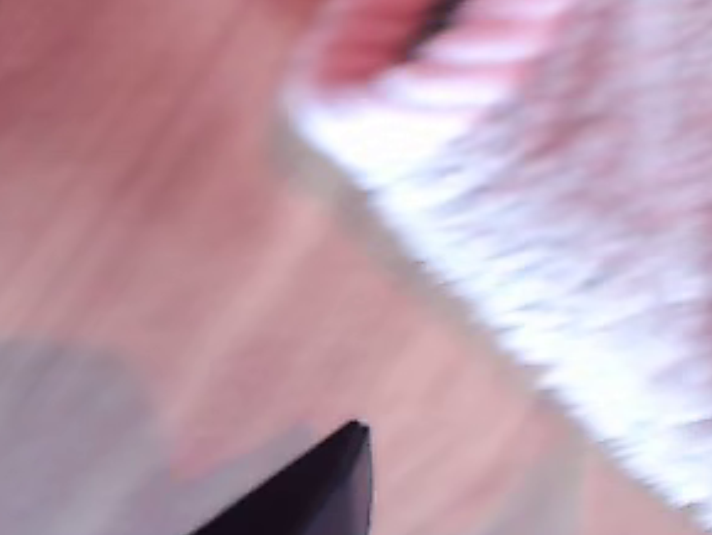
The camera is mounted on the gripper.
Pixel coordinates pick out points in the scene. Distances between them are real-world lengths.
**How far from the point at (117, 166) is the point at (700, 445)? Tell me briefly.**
Roughly 0.101 m.

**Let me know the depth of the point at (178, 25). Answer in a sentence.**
I'd estimate 0.141 m.

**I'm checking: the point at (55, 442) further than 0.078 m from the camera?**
Yes

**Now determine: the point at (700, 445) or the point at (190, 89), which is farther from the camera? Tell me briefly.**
The point at (700, 445), by depth.

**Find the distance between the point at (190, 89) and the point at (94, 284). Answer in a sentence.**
That's roughly 0.026 m.

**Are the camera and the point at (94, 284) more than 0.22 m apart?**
No

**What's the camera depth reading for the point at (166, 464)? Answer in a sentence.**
That's 0.150 m.

